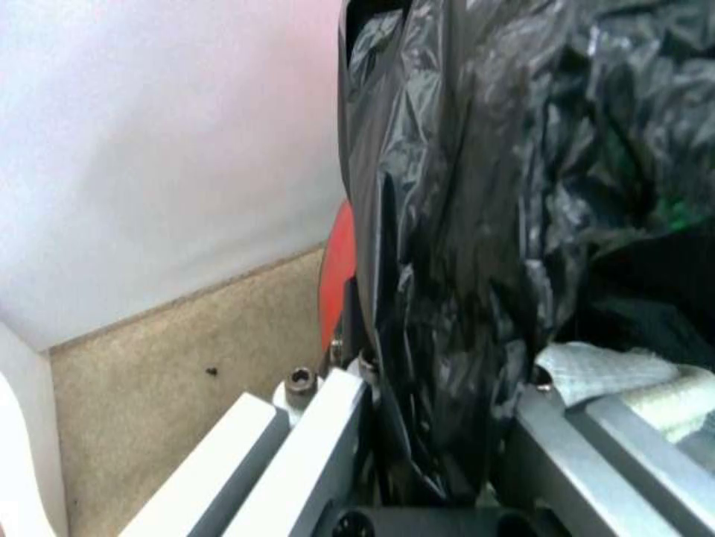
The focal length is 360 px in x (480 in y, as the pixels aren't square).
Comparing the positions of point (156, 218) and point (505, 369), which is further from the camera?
point (156, 218)

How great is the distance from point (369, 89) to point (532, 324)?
2.71 inches

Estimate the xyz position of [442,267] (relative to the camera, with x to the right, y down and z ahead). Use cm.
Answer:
(1.7, 0.0, 7.3)

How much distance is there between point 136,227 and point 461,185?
0.318 meters

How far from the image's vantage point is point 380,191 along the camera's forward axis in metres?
0.080

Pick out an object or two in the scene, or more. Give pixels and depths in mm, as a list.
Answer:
- black liner (483, 224): 66 mm

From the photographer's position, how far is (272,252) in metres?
0.424

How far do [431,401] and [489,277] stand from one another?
23 mm

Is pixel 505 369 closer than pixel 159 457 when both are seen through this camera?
Yes

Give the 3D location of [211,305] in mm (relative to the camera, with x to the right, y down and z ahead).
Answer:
(-170, 33, 422)

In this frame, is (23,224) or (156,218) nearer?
(23,224)

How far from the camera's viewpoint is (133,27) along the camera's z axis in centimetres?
21.0

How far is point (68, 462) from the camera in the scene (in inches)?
13.20

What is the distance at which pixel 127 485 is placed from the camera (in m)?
0.336

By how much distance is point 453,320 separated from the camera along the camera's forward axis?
7.2 cm

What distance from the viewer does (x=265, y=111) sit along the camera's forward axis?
0.288 metres

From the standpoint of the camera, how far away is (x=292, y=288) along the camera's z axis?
1.465 ft

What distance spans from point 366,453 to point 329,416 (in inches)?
0.63
